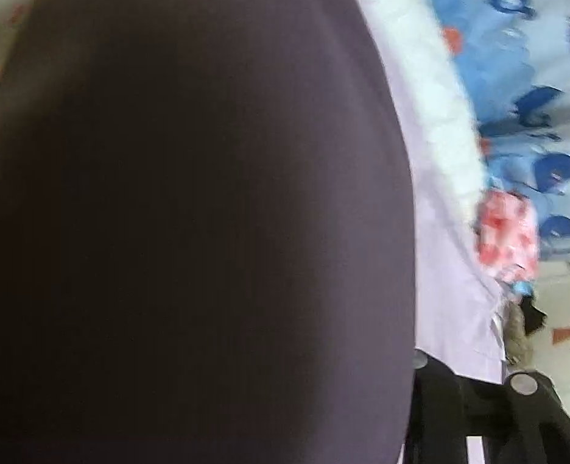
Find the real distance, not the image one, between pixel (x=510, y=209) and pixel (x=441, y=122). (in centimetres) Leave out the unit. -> 38.0
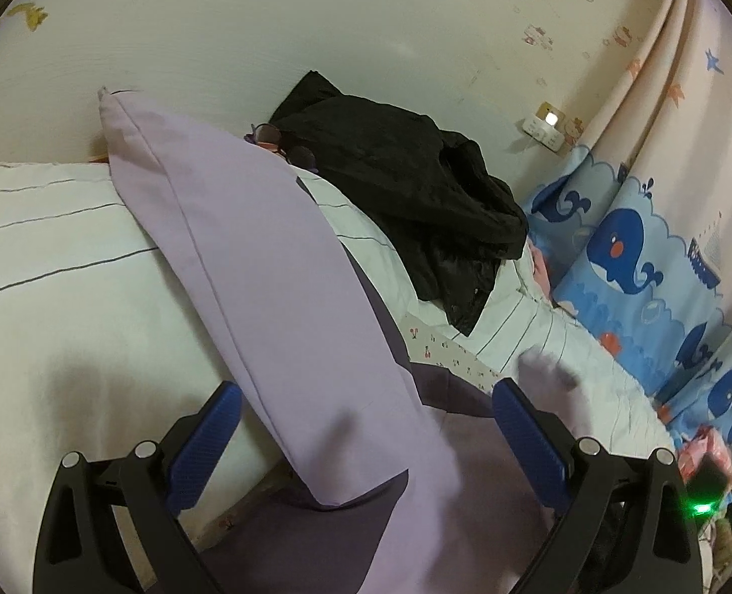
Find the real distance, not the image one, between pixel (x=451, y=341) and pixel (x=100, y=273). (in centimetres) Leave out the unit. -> 47.1
